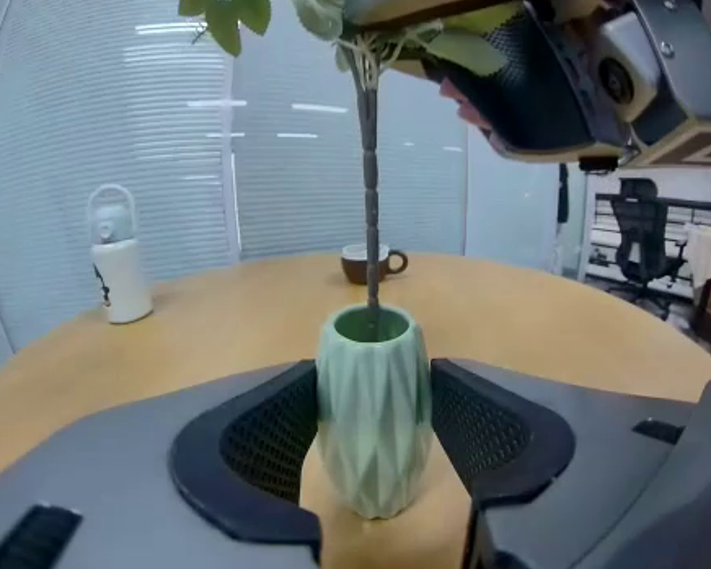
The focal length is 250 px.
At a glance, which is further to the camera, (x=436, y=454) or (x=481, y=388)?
(x=436, y=454)

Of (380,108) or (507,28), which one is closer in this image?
(507,28)

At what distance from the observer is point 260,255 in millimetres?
811

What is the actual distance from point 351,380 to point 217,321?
0.340 meters

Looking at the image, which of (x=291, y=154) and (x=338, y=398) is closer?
(x=338, y=398)

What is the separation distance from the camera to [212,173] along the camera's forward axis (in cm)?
66.2

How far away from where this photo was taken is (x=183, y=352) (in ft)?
0.900

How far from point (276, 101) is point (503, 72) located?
84.1 cm

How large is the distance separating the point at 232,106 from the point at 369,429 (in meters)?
0.899

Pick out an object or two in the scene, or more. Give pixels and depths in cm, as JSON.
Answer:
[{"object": "pale green ribbed vase", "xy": [375, 410], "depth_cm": 8.1}]

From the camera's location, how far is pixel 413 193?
98.2 cm

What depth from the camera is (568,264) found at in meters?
1.948

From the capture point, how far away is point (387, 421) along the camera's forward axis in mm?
82

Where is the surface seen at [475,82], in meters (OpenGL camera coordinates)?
(0.056, 0.092, -0.083)

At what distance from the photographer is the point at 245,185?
718 mm

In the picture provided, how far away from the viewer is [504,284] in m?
0.432

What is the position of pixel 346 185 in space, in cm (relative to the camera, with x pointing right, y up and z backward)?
(-3.5, 36.6, -85.6)

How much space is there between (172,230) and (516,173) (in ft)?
5.732
